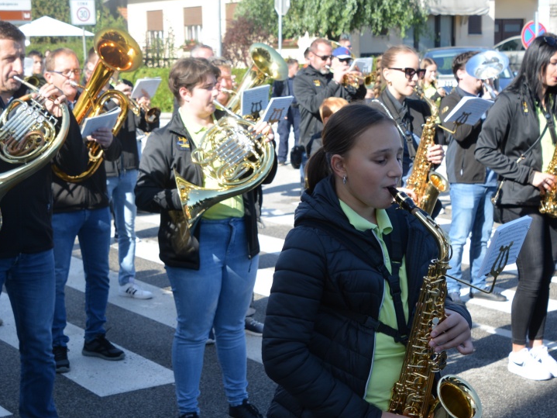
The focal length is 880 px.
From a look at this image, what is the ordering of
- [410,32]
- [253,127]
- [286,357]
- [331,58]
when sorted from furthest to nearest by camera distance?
1. [410,32]
2. [331,58]
3. [253,127]
4. [286,357]

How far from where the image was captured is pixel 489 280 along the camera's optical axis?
7953 mm

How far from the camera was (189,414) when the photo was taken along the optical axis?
474 centimetres

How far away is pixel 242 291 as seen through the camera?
4.78m

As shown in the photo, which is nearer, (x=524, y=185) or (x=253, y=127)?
(x=253, y=127)

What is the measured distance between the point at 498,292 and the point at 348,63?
2.37 m

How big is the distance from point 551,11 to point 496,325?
2958 centimetres

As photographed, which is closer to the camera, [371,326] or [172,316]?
[371,326]

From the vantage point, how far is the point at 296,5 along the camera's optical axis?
29.2 metres

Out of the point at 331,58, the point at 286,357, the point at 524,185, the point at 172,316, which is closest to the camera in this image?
the point at 286,357

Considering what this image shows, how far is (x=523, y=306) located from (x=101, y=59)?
298 cm

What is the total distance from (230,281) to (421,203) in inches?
66.2

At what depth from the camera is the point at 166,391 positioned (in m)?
5.52

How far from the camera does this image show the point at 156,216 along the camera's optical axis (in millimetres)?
11440

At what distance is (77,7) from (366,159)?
12.6 metres

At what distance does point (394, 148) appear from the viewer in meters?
2.72

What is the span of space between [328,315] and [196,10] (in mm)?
40678

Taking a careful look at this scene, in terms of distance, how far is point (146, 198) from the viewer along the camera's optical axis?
4713 mm

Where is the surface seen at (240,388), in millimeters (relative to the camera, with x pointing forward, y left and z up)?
(4901, 211, -994)

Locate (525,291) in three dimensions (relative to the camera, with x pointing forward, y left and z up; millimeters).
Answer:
(5511, -1534, -515)

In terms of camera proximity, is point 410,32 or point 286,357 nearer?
point 286,357

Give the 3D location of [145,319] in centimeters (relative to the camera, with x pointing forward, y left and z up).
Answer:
(707, 107, -88)

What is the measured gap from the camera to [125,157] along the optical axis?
7.55 m
